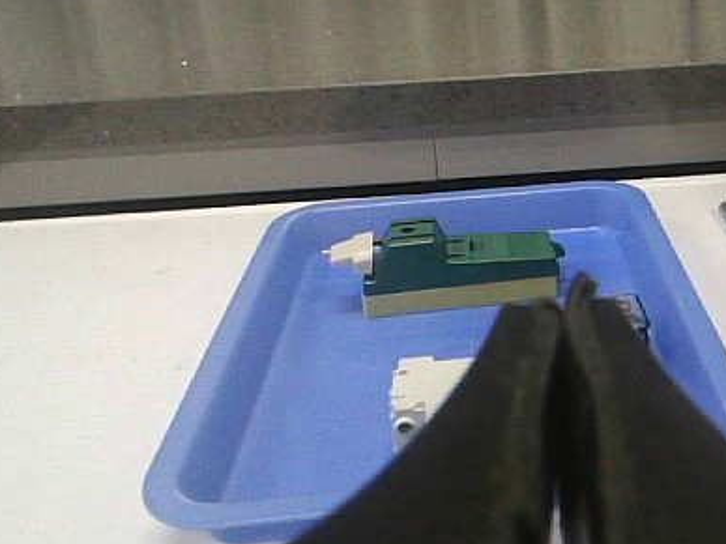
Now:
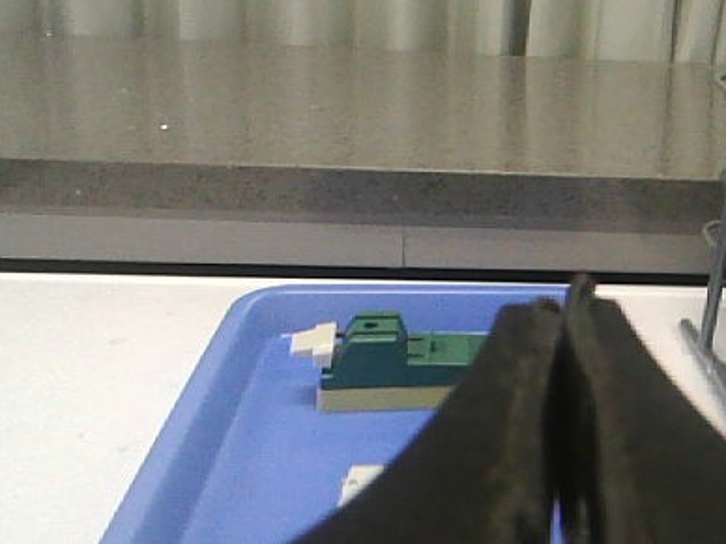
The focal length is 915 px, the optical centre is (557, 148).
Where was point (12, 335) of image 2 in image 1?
[58, 274]
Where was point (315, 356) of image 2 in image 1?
[355, 264]
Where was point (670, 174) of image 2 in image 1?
[698, 60]
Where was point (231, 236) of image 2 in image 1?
[262, 163]
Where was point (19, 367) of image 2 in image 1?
[68, 301]
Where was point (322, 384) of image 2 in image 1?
[365, 290]
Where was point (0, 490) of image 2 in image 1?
[60, 413]
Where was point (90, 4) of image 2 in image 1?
out of view
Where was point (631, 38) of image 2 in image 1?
out of view
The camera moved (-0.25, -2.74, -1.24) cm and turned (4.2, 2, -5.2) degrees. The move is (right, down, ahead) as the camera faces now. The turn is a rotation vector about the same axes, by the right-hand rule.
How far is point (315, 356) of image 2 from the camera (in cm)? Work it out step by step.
Match in image 1: (355, 264)
Lens distortion: small
Corrected for the turn = (355, 264) rotated by (-4.2, -2, 5.2) degrees = (306, 313)
Parallax in y = 313 - 356 = -43 px
Pixels from centre = 313 - 148 = 165 px
Depth = (focal length × move down - pixels from centre × move ahead) / parallax = (915 × (-2.74) - 165 × (-1.24)) / (-43) = (-2507.1 - (-204.6)) / (-43) = -2302.5 / (-43) = 53.5 cm
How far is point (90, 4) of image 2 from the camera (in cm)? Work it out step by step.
Match in image 1: out of view, so can't triangulate
Estimated depth ≈ 117.3 cm
